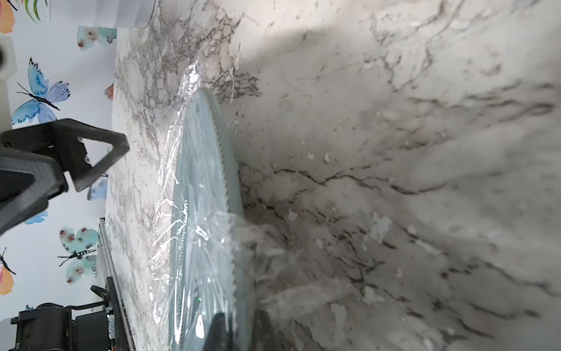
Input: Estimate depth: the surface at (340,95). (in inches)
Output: The camera is 5 inches from the surface at (340,95).
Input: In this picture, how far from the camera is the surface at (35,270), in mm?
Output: Estimated at 655 millimetres.
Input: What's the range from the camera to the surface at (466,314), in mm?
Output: The surface at (466,314) sits about 101 millimetres away.
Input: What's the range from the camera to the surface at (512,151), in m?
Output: 0.09 metres from the camera.
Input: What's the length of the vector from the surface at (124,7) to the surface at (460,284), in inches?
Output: That's roughly 16 inches.
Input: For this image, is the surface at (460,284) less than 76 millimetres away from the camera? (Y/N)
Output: N
